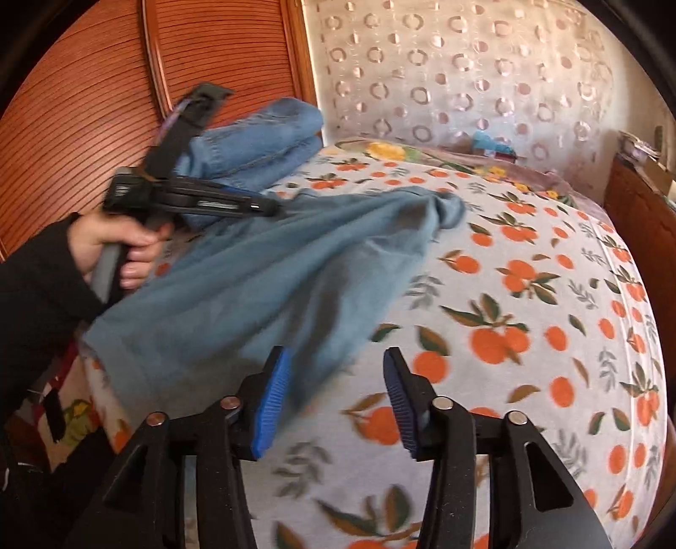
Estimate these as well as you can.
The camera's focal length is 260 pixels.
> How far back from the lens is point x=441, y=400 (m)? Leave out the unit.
0.077
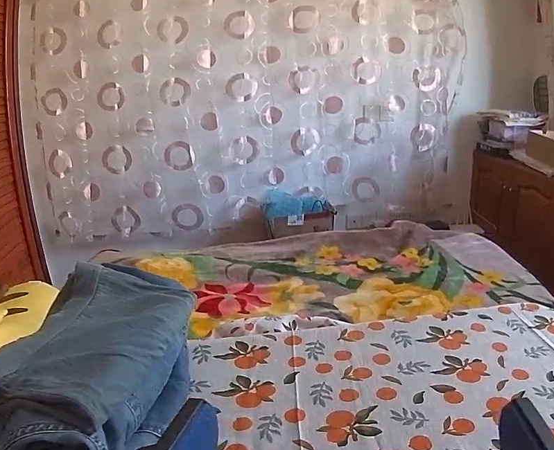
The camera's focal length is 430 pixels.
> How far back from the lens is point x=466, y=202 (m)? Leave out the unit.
2.274
